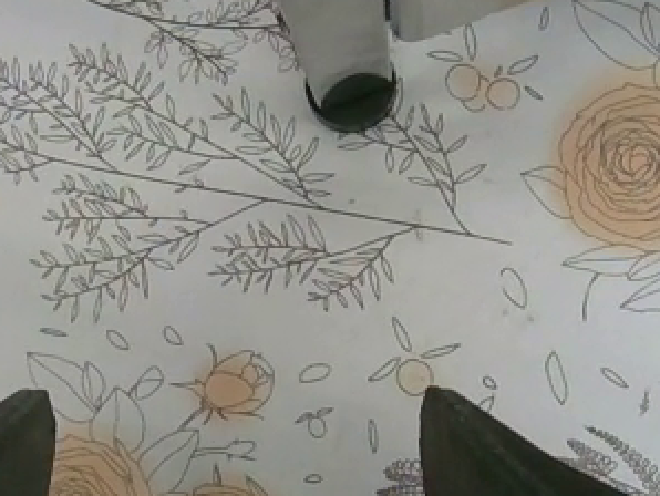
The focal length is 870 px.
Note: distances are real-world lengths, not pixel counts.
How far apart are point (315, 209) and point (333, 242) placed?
0.033ft

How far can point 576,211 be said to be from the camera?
22.5 centimetres

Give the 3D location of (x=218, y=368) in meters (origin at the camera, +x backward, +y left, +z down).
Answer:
(-0.229, 0.030, 0.032)

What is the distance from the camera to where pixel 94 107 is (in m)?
0.24

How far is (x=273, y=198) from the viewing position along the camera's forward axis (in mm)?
233

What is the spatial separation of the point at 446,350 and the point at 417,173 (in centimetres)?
4.6

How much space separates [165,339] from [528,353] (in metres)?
0.09

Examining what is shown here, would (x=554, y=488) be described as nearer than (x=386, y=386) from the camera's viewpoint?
Yes

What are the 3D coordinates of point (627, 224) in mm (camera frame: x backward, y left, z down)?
(-224, -73, -5)

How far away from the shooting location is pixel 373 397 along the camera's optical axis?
8.84 inches

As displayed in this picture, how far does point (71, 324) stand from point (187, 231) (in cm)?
4.1

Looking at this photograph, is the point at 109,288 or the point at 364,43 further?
the point at 109,288

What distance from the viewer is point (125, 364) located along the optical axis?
232mm

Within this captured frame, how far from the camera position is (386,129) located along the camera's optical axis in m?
0.23

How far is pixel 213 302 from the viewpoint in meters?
0.23

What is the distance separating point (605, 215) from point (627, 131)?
2.2 centimetres

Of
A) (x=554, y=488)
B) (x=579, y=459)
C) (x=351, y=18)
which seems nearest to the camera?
(x=554, y=488)

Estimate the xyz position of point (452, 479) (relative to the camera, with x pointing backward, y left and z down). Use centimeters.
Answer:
(-12.9, -1.8, 3.4)

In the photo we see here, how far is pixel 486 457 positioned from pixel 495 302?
115 millimetres

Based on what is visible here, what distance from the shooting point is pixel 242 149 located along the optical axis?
235 millimetres

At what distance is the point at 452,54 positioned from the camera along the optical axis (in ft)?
0.76

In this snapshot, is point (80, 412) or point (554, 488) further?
point (80, 412)

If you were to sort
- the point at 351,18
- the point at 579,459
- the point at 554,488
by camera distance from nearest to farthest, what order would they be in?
1. the point at 554,488
2. the point at 351,18
3. the point at 579,459
